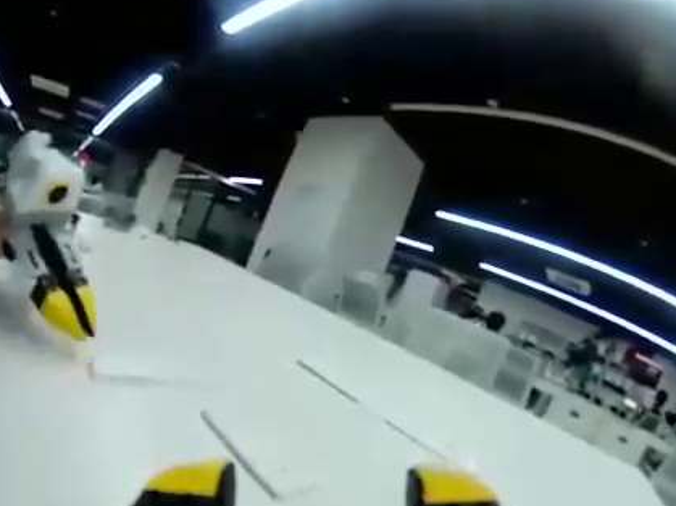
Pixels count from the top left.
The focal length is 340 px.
Query: How far away does pixel x=36, y=248 sit from the point where this was shot? Tell me briefly.
Result: Close to 237 millimeters.
Query: Now find how far pixel x=79, y=326 is from pixel x=55, y=197. Tell me briefly.
Result: roughly 131 millimeters
Query: Let me know the depth of pixel x=55, y=197. Tell me briefly.
Result: The depth is 243 millimeters.
Query: Can you tell if pixel x=75, y=179 is closer to the camera than pixel x=226, y=455? (yes/no)
Result: No.
